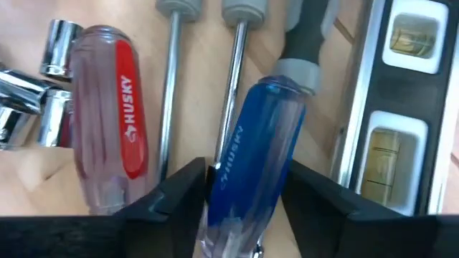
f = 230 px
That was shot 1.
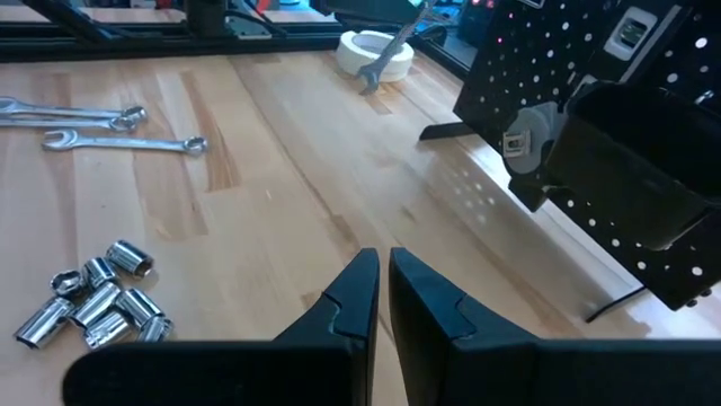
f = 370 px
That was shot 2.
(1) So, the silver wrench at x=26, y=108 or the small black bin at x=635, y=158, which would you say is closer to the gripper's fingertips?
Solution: the small black bin
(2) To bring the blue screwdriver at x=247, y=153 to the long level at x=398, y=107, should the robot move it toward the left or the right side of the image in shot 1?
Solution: right
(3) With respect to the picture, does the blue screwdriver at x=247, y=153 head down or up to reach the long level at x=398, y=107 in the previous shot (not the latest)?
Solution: up
